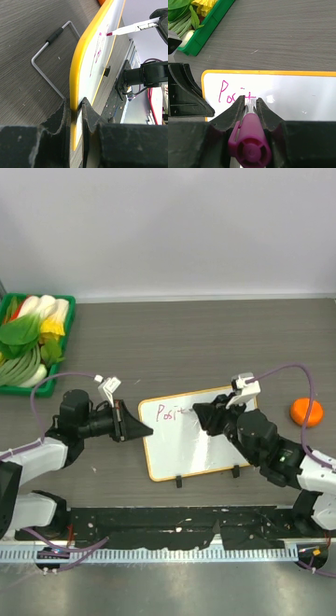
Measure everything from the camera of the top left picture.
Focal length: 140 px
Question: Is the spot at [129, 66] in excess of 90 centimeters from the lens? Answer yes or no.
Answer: no

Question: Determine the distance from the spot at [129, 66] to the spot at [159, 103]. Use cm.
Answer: 59.2

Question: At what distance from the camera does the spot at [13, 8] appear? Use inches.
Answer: 7.9

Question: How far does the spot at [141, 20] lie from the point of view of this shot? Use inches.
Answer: 25.6

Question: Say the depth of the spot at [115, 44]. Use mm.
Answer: 525

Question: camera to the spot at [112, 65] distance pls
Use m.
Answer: 0.474

